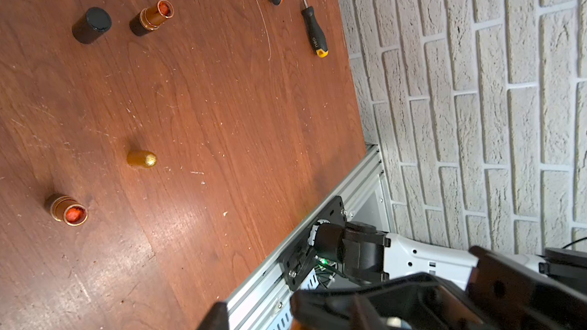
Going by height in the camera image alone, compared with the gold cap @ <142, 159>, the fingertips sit lower.
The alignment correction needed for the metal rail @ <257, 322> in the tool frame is 5.6 centimeters left and 35.3 centimeters down.
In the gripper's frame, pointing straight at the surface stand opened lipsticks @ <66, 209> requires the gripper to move down.
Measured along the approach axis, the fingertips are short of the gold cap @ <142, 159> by 20.7 centimeters.
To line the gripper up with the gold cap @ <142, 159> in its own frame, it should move 15.8 centimeters left and 6.6 centimeters down.
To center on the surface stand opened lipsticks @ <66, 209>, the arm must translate left.
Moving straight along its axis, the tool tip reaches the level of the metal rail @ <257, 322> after 22.8 centimeters.
